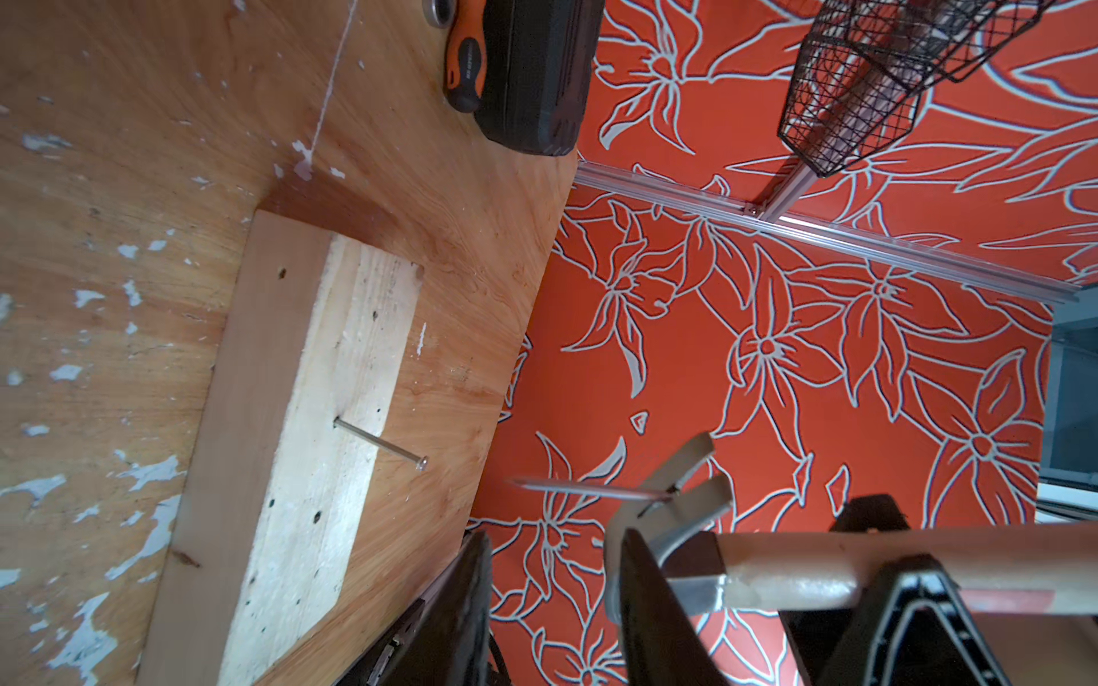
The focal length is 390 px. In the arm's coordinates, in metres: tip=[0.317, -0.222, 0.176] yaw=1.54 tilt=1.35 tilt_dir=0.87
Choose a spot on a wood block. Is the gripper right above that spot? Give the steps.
Wood block: at (318, 324)
Spot straight below the gripper: (47, 371)
Error right in the picture ≈ 0.045 m
Error up in the picture ≈ -0.035 m (measured in the arm's xy plane; from this camera angle, the point appears above the landing spot)
Picture right, in the arm's axes = (cos(yaw), sin(yaw)) = (cos(1.54), sin(1.54)) = (0.031, 1.000)
Picture up, in the arm's axes = (-sin(yaw), cos(yaw)) = (-1.000, 0.031)
Move = error right · picture right + error up · picture up = 0.045 · (0.031, 1.000) + (-0.035) · (-1.000, 0.031) = (0.036, 0.044) m
Target = tip + move = (0.317, -0.222) + (0.036, 0.044) = (0.353, -0.178) m
Distance to move = √(0.036² + 0.044²) = 0.057 m
Lined up (within 0.02 m)? 0.057 ≥ 0.02, so no
